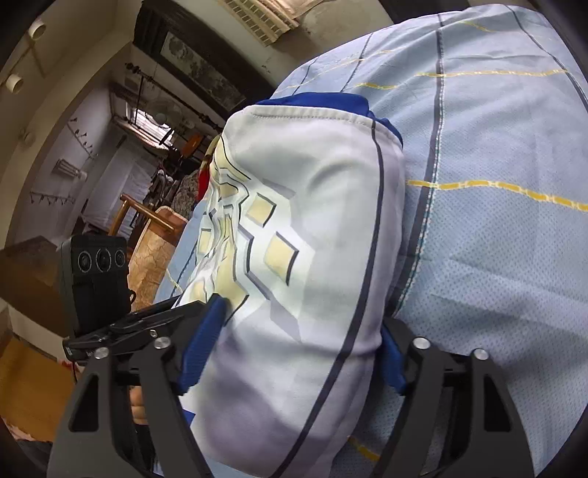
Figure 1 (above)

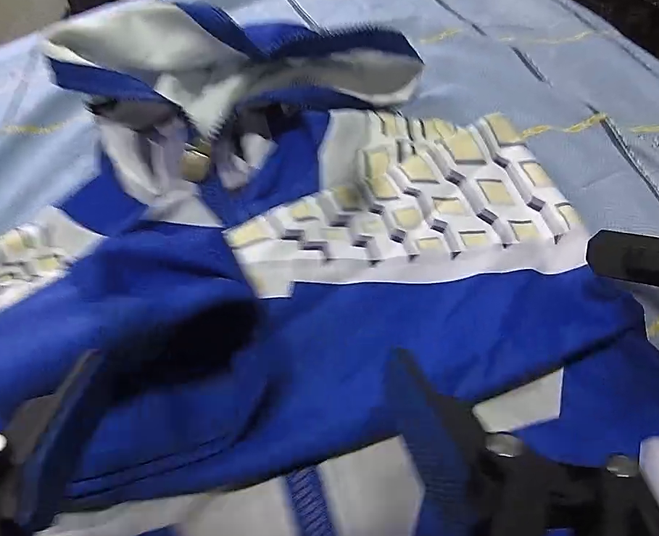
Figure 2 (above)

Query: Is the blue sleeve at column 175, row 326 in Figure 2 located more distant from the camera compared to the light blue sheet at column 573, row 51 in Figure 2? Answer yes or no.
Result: No
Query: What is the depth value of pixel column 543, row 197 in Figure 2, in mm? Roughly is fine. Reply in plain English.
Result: Looks like 230 mm.
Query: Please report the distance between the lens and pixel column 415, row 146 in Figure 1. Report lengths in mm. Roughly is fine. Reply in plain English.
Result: It's about 143 mm away.
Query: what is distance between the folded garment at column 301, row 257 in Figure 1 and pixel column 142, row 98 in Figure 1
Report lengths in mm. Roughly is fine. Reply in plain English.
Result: approx 2981 mm
